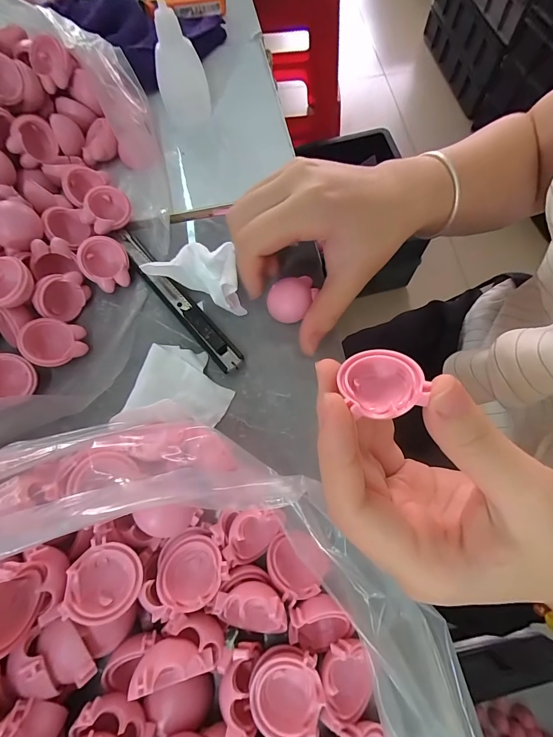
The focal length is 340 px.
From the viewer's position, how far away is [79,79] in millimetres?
256

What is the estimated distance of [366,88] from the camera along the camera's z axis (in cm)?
155.4

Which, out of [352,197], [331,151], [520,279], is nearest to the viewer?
[352,197]

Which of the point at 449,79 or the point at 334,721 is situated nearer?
the point at 334,721

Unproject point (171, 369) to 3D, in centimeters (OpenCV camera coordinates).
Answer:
(-6.3, 0.1, 20.3)

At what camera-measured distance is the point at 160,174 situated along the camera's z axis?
25.7 cm

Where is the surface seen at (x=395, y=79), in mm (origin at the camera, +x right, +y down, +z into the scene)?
(551, -1342, 1574)

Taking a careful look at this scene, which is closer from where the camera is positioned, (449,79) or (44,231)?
(44,231)

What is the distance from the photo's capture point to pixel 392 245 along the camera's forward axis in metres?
0.21

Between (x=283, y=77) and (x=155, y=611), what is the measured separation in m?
1.71

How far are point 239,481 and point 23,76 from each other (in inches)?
12.53

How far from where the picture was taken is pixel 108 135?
0.25 m

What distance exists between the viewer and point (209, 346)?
0.20 meters

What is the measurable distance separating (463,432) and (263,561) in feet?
0.37

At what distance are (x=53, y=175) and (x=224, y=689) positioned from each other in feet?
1.04

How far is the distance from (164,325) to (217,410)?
6.9cm

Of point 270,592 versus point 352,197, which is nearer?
point 270,592

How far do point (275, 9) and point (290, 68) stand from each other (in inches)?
17.73

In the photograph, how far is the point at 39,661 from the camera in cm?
12.9

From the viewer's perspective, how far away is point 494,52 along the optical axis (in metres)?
1.19

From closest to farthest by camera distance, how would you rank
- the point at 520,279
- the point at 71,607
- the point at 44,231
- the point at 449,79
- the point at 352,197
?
1. the point at 71,607
2. the point at 352,197
3. the point at 44,231
4. the point at 520,279
5. the point at 449,79

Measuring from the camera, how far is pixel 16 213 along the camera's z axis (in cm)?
20.9

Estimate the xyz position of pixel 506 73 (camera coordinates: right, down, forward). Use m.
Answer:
(0.754, -0.964, 1.111)
